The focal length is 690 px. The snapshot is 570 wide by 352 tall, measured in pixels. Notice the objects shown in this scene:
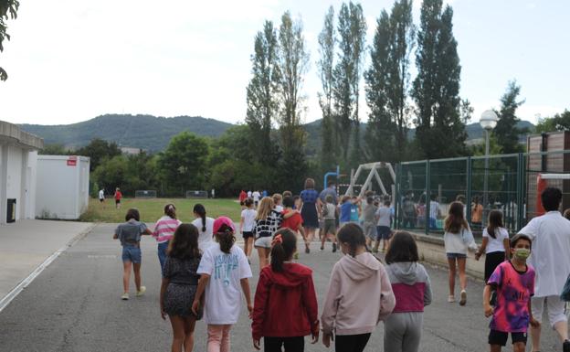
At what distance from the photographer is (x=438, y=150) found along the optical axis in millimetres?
58625

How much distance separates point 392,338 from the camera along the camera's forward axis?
5297mm

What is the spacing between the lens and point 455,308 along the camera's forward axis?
10.7 m

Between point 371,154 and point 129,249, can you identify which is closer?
point 129,249

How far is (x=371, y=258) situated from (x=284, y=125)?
65.4 metres

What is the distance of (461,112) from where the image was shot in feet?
197

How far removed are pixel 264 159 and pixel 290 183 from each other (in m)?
3.78

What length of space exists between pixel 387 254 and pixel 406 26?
58528 mm

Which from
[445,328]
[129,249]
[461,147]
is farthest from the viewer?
[461,147]

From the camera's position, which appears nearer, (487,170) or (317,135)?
(487,170)

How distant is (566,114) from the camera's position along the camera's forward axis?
7581 cm

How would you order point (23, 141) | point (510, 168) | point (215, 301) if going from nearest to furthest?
point (215, 301)
point (510, 168)
point (23, 141)

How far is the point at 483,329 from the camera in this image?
9078 mm

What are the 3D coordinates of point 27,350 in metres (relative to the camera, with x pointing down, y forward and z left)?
(1.95, 7.65, 2.87)

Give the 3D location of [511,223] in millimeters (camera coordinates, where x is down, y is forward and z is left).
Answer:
(914, 13180, -4367)

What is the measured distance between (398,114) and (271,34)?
17.9 m

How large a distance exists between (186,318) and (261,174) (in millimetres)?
70732

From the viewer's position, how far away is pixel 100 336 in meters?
8.31

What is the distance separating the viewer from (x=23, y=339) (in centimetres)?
823

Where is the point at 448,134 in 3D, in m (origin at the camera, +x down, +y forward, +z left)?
(-3.55, 59.09, -14.06)

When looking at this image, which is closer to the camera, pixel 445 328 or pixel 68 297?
pixel 445 328

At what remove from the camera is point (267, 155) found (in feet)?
242

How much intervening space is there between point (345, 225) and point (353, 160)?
60.5 m
